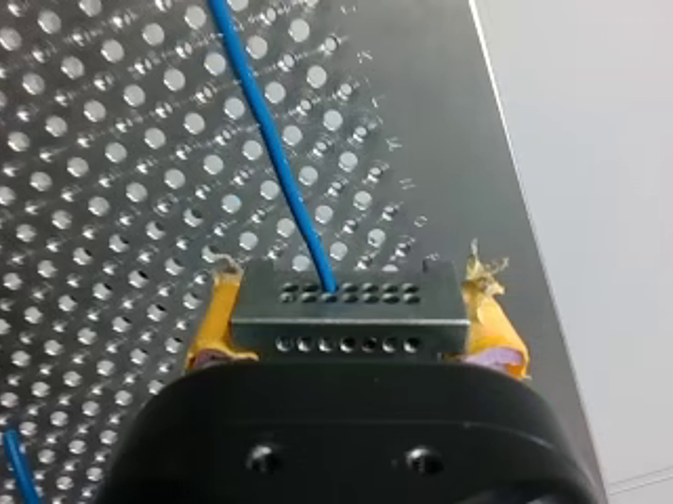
depth of the grey connector at x=345, y=334
Use a full sentence.
From the lens, the grey connector at x=345, y=334 is about 11.2 centimeters away.

what is distance of the perforated table at x=62, y=211 to the camera
Use a full sentence.
The z-distance from the camera to the perforated table at x=62, y=211 is 30.9 centimeters.

So how far away from us is the spot at x=358, y=156 in this picture? Use a full sentence.
From where the picture was taken, the spot at x=358, y=156 is about 29.5 centimeters away.

depth of the spot at x=606, y=59
Tell me briefly.
The spot at x=606, y=59 sits 28.3 centimeters from the camera.

Range to the spot at x=531, y=68? Use a full sentence.
Judging by eye, the spot at x=531, y=68 is 28.6 centimeters from the camera.

closer to camera: the spot at x=11, y=469 or the spot at x=455, y=234? Use a full sentence.
Measured from the camera, the closer of the spot at x=11, y=469 and the spot at x=455, y=234 is the spot at x=455, y=234.

What distance is the spot at x=600, y=108 from the camera at? Use a full sentence.
The picture puts the spot at x=600, y=108 at a depth of 29.1 centimeters.

